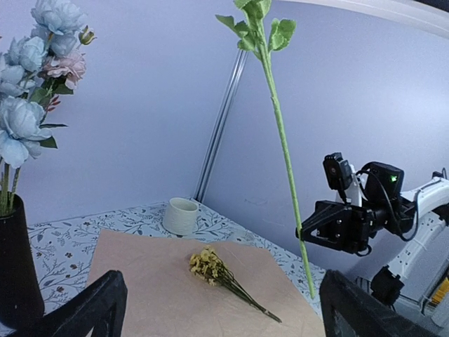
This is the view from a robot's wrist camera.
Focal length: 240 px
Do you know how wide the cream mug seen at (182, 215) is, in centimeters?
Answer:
9.7 cm.
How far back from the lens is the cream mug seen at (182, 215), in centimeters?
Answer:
67.6 cm.
